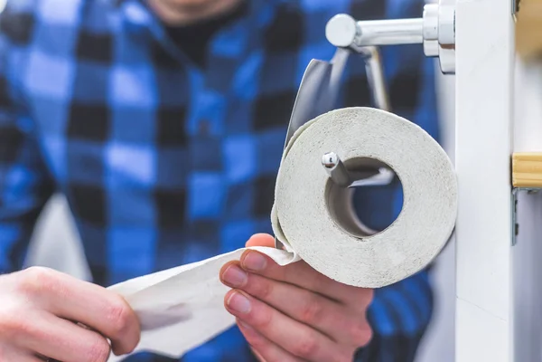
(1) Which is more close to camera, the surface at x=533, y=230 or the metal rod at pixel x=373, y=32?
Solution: the metal rod at pixel x=373, y=32
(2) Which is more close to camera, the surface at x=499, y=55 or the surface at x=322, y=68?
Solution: the surface at x=499, y=55
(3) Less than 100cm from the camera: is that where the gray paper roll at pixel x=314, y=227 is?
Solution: yes
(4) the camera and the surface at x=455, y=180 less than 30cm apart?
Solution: no
